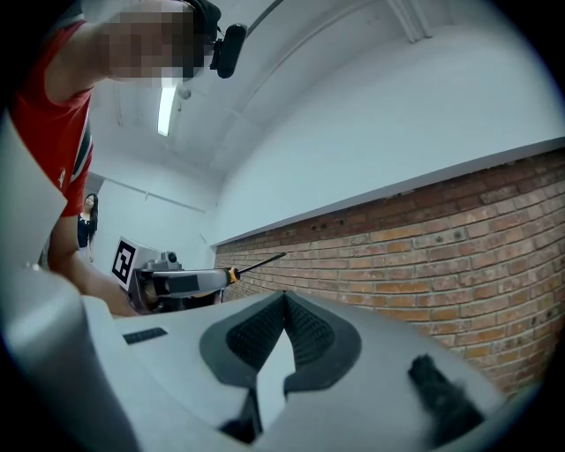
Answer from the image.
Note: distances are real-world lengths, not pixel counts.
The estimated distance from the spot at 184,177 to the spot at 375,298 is 3.52 m.
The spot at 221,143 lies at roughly 2.17 m from the camera.
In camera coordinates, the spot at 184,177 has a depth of 2.43 m.
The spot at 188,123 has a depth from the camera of 1.72 m.
